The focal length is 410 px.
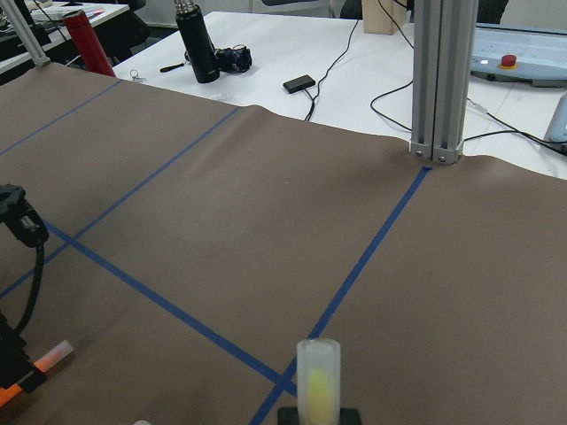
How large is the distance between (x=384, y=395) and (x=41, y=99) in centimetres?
107.5

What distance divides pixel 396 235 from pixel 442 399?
197mm

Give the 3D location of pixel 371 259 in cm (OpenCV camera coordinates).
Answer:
(10.4, 5.8, 48.3)

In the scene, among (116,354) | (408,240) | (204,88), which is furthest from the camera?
(204,88)

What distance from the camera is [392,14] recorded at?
3.737 feet

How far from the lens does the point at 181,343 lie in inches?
17.74

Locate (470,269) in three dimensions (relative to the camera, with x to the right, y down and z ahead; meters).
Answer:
(0.206, 0.065, 0.449)

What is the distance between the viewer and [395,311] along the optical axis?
1.412 ft

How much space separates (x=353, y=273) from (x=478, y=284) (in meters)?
0.132

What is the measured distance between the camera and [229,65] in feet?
3.858

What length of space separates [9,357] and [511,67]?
989mm

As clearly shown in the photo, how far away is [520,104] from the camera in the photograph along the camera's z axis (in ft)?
2.686

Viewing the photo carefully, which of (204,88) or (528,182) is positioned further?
(204,88)

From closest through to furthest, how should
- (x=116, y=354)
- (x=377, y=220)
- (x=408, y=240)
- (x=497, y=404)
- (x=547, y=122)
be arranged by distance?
(x=497, y=404), (x=116, y=354), (x=408, y=240), (x=377, y=220), (x=547, y=122)

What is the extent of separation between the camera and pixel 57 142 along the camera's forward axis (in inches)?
33.49

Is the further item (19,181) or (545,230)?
(19,181)

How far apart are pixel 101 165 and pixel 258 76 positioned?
1.814ft

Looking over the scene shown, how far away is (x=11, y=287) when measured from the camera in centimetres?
56.5

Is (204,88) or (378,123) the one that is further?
(204,88)

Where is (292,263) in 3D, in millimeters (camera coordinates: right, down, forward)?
(11, 65, 503)

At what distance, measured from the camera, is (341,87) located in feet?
3.327

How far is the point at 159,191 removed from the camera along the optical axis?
26.04 inches

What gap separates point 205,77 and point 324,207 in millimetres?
762
